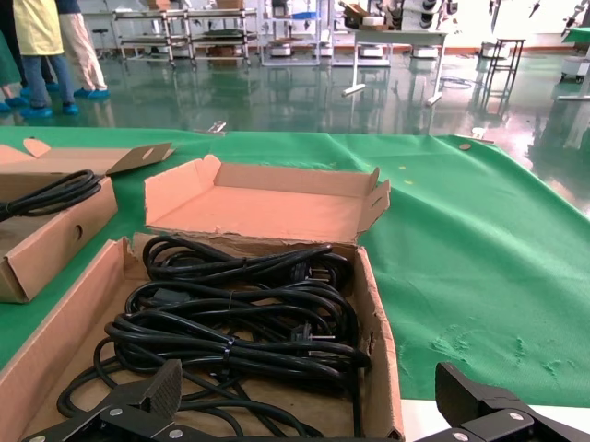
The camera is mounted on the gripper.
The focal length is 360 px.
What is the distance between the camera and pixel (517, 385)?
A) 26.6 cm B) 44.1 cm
A
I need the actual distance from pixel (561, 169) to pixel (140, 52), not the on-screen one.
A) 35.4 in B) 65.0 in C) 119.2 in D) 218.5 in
D
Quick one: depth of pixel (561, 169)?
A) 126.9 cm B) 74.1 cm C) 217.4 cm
C
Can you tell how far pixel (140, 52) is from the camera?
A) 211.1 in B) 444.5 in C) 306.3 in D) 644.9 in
A
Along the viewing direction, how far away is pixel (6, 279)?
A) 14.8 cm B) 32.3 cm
B
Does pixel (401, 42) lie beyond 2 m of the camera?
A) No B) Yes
B
